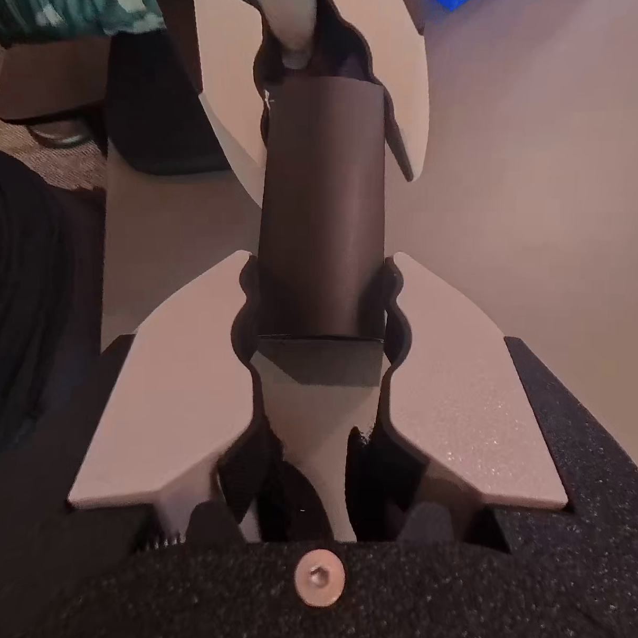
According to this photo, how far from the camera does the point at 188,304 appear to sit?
10.3 centimetres

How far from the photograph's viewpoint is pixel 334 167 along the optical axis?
138 millimetres

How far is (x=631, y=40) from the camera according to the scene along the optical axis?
29.2cm

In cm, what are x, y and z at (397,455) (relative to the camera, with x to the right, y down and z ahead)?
(1.3, 2.2, 7.3)

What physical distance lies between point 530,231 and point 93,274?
302 millimetres

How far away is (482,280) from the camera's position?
0.26 metres

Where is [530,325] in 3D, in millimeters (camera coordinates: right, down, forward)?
(128, 2, 255)

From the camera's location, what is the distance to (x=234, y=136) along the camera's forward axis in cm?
16.2

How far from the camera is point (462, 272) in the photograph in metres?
0.27

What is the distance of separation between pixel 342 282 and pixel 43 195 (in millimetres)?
280

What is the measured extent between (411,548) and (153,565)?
0.03 metres

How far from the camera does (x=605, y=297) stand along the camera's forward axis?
255 mm

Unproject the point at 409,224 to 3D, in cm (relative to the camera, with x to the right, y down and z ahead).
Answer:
(6.0, -6.4, 27.4)

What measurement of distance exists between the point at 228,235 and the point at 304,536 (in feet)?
0.60

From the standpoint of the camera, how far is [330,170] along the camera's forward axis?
138mm

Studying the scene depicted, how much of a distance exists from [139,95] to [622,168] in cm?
33.5

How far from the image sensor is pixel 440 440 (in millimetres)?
72
